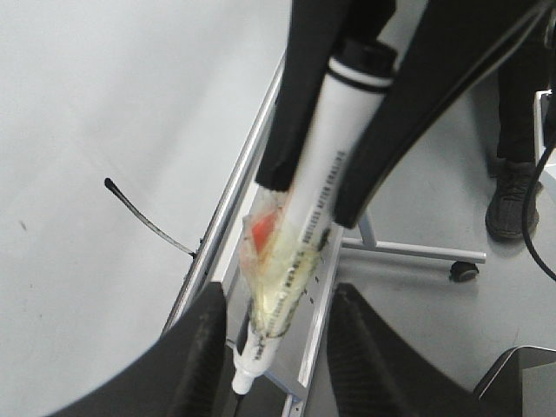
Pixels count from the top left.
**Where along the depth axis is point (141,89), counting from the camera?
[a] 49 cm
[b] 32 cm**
[b] 32 cm

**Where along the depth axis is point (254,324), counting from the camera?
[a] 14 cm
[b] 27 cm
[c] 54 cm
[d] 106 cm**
[a] 14 cm

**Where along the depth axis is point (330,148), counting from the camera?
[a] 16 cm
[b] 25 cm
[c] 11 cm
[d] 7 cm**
[c] 11 cm

